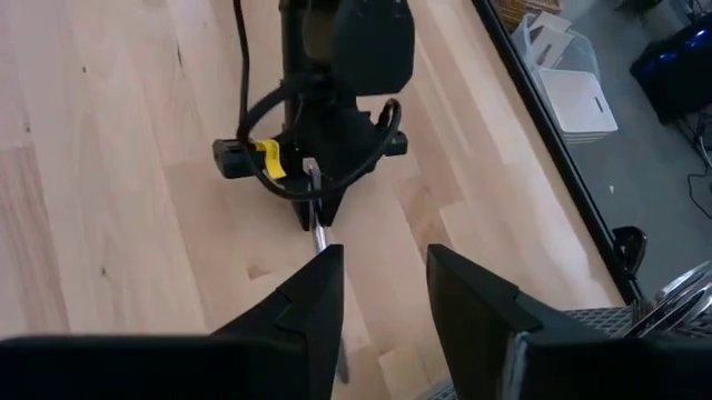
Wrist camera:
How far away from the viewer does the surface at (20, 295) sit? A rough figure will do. I'd say 28 centimetres.
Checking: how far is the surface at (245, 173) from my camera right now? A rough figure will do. 29 centimetres from the camera.
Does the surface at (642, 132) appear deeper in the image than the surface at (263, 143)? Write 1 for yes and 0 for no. 1
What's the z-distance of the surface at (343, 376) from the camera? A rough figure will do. Roughly 35 centimetres.
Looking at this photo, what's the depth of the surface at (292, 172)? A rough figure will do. Roughly 32 centimetres from the viewpoint.
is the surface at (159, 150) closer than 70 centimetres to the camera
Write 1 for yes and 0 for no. 1
